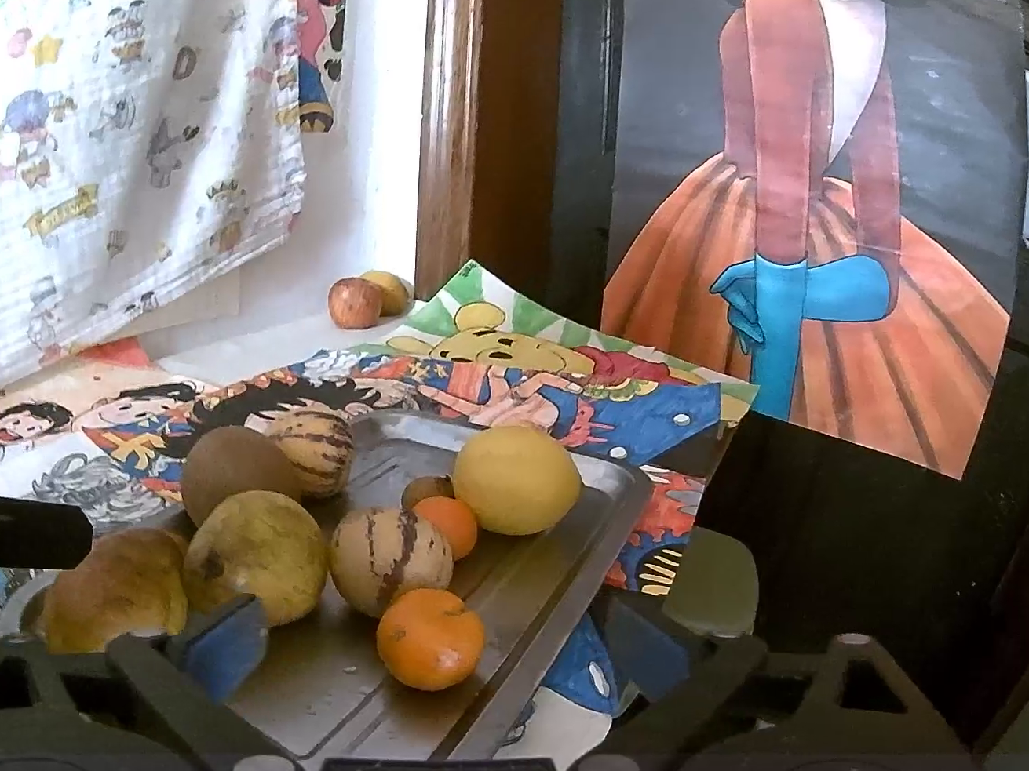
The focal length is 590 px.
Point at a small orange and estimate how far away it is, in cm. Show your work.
Position in the image: (428, 632)
Edges: (390, 605), (470, 675)
Apparent size = sqrt((470 - 390)^2 + (675 - 605)^2) = 106 px
Real size ≈ 3.7 cm
Depth = focal length * real size / apparent size = 590 * 3.7 / 106 = 20.6 cm
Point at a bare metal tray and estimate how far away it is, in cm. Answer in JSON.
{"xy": [323, 696], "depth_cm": 19.6}
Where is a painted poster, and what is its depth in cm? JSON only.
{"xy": [821, 176], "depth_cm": 56.5}
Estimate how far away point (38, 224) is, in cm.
36.7
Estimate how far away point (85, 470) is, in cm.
32.2
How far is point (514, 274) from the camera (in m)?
0.781
